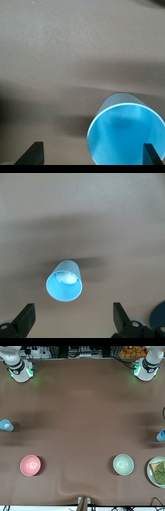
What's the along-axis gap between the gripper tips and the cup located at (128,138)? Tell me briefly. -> Estimated 2.2 inches.
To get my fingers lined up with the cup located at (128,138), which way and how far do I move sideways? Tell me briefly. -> Roughly 1.6 inches to the right.
